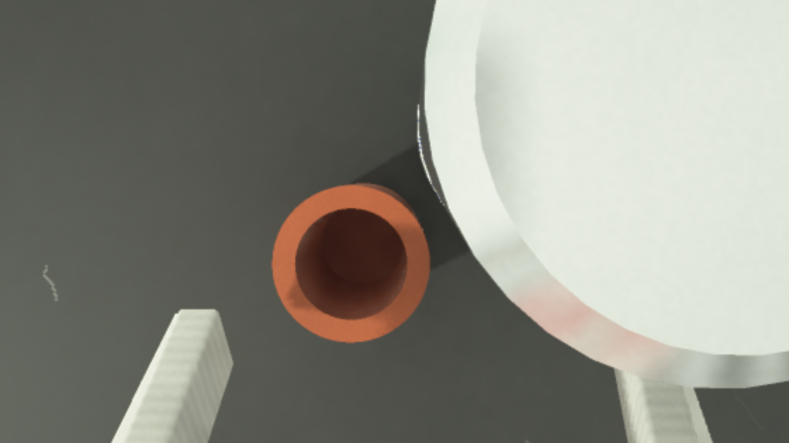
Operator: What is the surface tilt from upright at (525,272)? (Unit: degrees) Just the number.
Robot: 45
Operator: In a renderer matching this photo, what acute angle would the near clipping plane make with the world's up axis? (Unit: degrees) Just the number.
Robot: 85
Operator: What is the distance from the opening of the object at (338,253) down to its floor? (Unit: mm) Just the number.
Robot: 37
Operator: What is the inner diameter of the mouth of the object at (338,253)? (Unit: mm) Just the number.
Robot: 23
